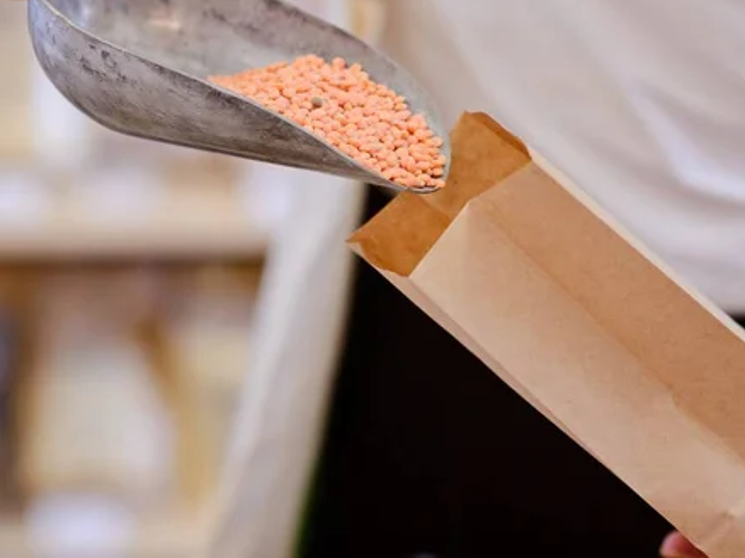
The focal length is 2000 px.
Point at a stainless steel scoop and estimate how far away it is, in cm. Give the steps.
Position in the image: (182, 41)
Edge pixels: (29, 0), (448, 143)
Size in pixels = √((448 - 29)² + (143 - 0)²) = 443 px
True size ≈ 16.5 cm
Depth = focal length · true size / size in pixels = 2000 · 16.5 / 443 = 74.5 cm
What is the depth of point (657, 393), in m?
0.714
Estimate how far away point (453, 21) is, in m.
0.895
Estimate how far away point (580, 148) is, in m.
0.894
